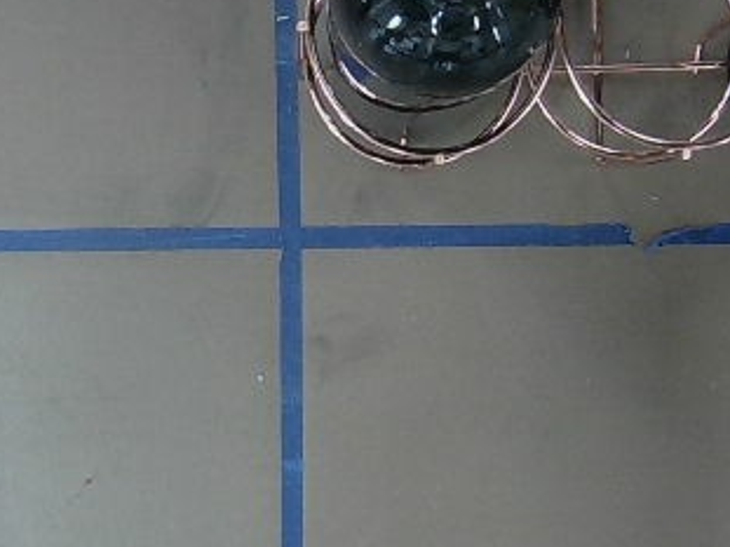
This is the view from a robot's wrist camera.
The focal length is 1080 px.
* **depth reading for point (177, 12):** 0.480 m
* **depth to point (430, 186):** 0.488 m
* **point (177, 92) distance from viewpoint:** 0.482 m
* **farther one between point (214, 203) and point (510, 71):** Point (214, 203)
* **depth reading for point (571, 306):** 0.494 m
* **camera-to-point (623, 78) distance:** 0.490 m
